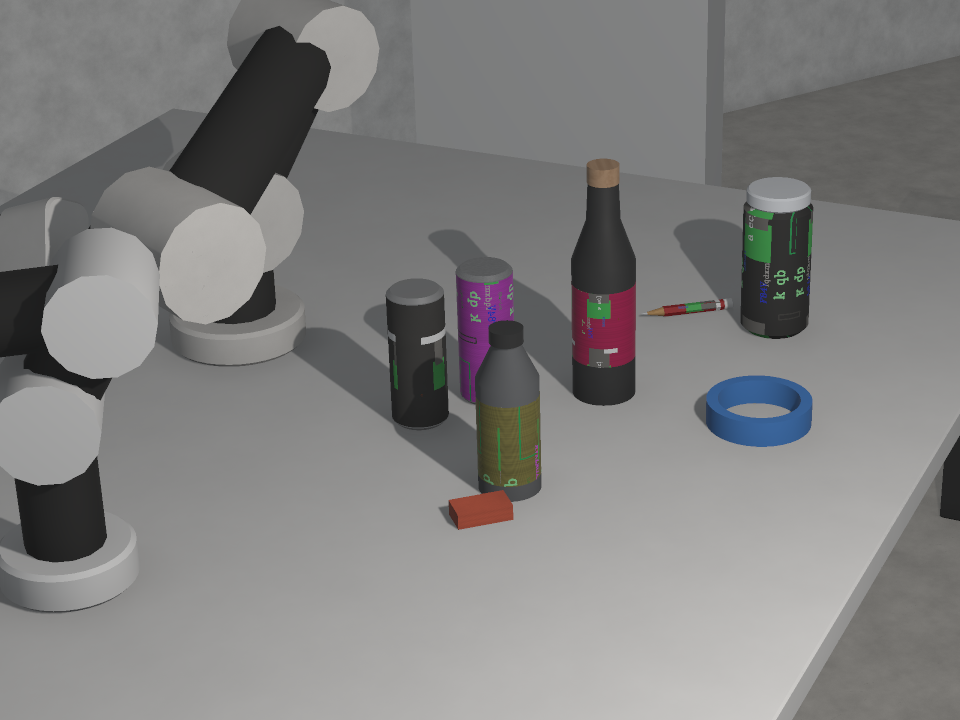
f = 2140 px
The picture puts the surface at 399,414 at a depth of 6 feet.
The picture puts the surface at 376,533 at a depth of 6 feet.
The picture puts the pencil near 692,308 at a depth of 7 feet.
